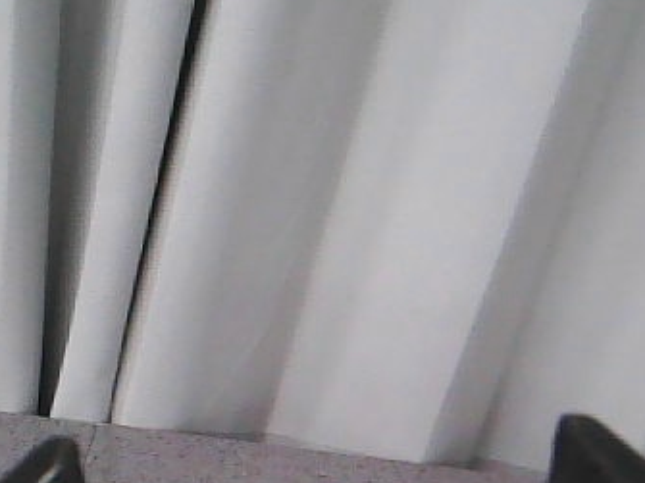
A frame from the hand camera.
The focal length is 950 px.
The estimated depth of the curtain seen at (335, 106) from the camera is 0.615 metres.
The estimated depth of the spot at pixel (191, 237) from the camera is 0.614 metres.
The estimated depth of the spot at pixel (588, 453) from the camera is 0.101 metres.
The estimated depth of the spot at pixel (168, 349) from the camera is 0.657 metres.
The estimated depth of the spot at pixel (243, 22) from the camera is 0.549 metres.
